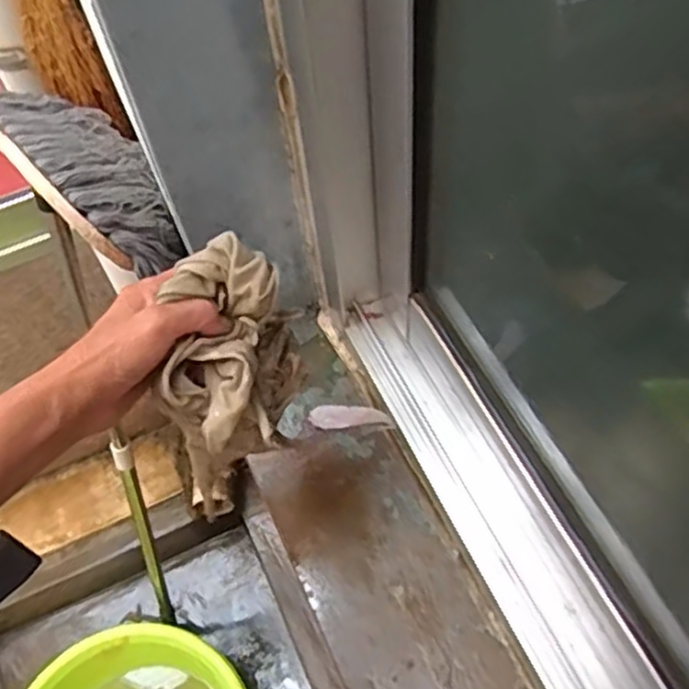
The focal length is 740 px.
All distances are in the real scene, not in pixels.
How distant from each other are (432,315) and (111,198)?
267 mm

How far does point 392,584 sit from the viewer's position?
1.842 feet

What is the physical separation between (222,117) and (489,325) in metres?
0.30

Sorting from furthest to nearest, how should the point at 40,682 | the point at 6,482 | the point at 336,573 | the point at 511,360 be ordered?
the point at 40,682 → the point at 511,360 → the point at 336,573 → the point at 6,482

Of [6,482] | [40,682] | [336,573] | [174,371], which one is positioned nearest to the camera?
[6,482]

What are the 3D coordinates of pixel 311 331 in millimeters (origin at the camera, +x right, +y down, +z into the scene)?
(-30, -12, 674)

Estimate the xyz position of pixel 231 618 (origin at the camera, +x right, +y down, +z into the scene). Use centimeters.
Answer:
(-21.7, 52.8, 141.8)

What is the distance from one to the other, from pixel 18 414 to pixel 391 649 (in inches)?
12.24

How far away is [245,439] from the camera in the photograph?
0.48 metres

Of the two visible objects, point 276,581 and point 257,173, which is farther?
point 276,581

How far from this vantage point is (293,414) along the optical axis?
64.1 cm

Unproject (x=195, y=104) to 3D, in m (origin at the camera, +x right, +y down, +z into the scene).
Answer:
(-0.095, -0.153, 0.471)

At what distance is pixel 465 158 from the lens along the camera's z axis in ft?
1.99

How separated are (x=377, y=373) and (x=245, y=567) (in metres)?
0.92

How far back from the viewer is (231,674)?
4.118 ft

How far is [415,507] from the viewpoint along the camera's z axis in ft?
1.91

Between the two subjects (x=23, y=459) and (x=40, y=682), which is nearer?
(x=23, y=459)

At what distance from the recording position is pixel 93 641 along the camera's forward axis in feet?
4.11

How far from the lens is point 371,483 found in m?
0.60

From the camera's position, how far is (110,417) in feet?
1.49

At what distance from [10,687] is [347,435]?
3.628ft

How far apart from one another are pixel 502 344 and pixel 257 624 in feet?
3.31

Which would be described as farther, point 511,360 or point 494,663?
point 511,360
